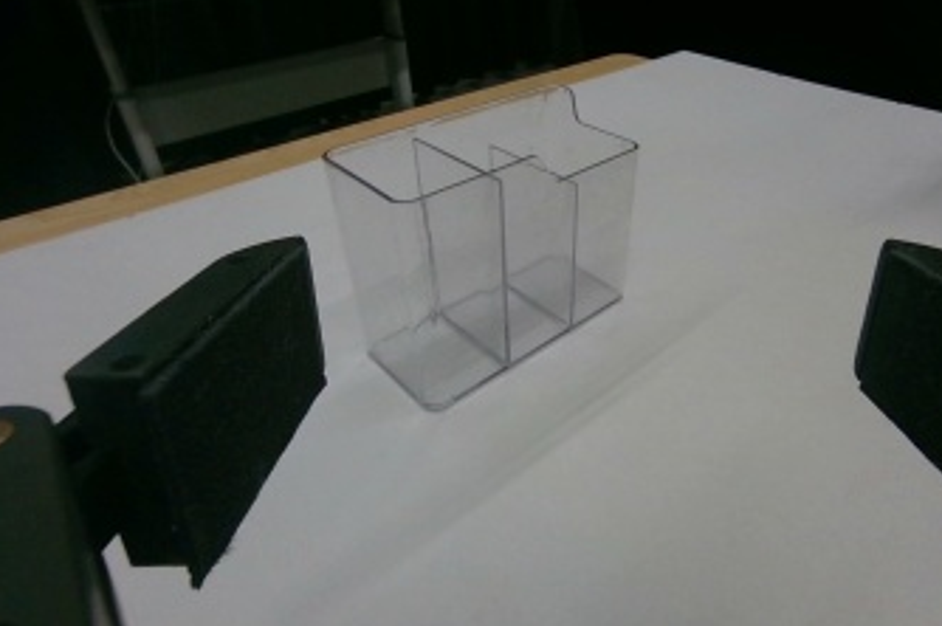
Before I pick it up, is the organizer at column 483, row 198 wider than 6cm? yes
